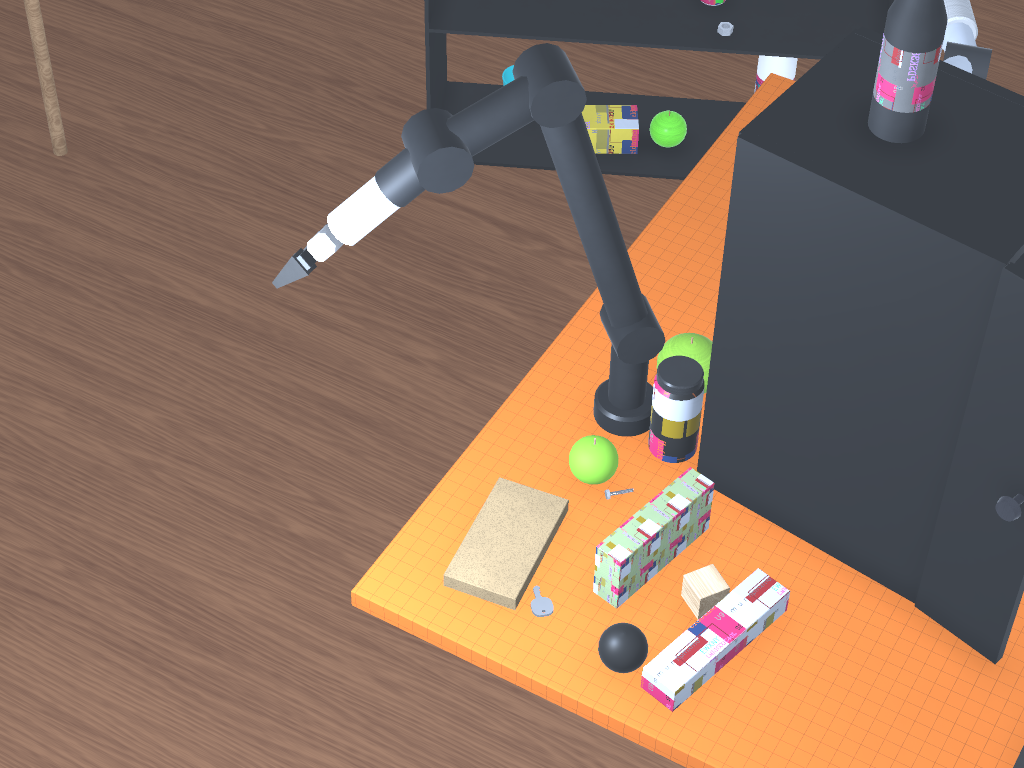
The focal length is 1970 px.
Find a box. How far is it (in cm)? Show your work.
Pixel: (714, 639)
Edge pixels: (698, 620), (732, 658)
Size in pixels = √((732 − 698)² + (658 − 620)²) = 51 px
Physical size ≈ 5.9 cm
Distance = focal length × physical size / size in pixels = 1970 × 5.9 / 51 = 227.9 cm
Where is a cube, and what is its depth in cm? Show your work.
Pixel: (703, 589)
Edge pixels: (685, 601), (721, 576)
Size in pixels = √((721 − 685)² + (601 − 576)²) = 44 px
Physical size ≈ 5.2 cm
Distance = focal length × physical size / size in pixels = 1970 × 5.2 / 44 = 232.8 cm
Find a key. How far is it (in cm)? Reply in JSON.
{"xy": [541, 604], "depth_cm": 229.7}
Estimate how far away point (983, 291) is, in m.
1.959
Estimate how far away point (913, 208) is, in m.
1.976
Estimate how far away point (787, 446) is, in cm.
229.1
